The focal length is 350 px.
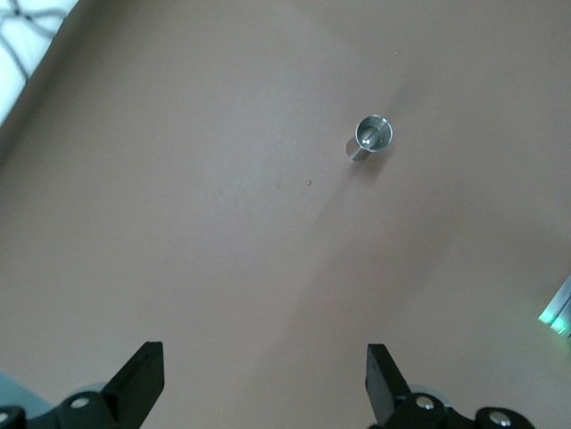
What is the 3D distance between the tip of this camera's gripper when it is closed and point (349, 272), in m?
0.42

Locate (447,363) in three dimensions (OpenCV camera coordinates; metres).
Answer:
(0.263, 0.240, 0.569)

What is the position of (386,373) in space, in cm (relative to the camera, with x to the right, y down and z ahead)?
(3.5, 5.5, 12.2)

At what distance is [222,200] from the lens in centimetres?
56.4

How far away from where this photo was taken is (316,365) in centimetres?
57.0

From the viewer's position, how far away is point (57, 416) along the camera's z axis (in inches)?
4.02

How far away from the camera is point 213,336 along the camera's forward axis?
57.0 cm

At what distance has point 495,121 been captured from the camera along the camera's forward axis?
0.56m

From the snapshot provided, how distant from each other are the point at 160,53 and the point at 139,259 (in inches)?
13.30

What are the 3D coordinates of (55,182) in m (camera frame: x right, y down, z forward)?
(-0.384, -0.058, 0.564)

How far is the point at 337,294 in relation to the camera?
56.7 centimetres

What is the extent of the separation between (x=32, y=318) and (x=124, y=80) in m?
0.42

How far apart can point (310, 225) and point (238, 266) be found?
5.30 inches

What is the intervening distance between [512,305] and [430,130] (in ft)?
1.04

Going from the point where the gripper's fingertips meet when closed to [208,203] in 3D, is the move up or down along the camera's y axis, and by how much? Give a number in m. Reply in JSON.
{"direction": "up", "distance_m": 0.086}

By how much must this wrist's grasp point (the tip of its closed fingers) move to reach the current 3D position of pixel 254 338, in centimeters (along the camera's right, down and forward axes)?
(-4.6, 13.6, 40.5)

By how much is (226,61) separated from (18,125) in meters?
0.35

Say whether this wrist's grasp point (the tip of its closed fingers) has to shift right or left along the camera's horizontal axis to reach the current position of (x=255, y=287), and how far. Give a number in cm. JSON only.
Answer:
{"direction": "left", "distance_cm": 4.4}

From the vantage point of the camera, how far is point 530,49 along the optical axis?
55.4cm

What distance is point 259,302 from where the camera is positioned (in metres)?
0.57

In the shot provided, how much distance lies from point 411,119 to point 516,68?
0.617 ft

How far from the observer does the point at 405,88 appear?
558 millimetres
